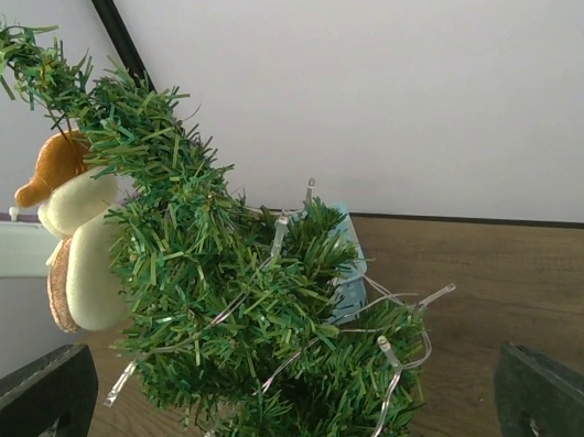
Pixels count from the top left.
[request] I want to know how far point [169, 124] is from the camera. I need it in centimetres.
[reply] Roughly 22.1 centimetres from the viewpoint.
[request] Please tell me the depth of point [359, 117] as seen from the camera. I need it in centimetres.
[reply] Somewhere near 74.5 centimetres.
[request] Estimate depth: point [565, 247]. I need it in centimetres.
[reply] Roughly 61.6 centimetres from the viewpoint.
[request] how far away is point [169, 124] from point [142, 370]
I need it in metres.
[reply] They're about 0.129 metres apart.
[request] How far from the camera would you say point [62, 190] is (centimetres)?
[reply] I'd say 22.0 centimetres.
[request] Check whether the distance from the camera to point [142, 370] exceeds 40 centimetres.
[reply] no
